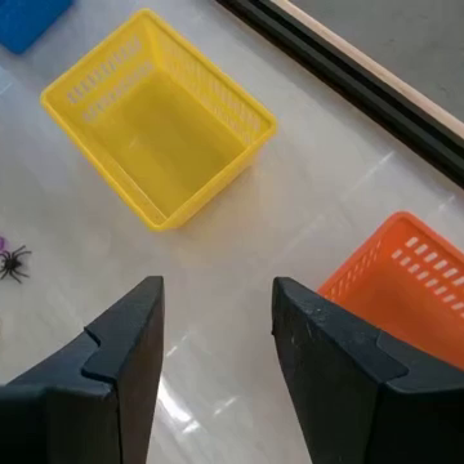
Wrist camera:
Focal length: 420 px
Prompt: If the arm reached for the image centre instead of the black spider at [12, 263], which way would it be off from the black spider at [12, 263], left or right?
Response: right

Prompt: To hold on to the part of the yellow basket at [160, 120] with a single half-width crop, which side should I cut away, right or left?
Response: right

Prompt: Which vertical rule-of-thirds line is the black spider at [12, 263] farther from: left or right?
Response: right

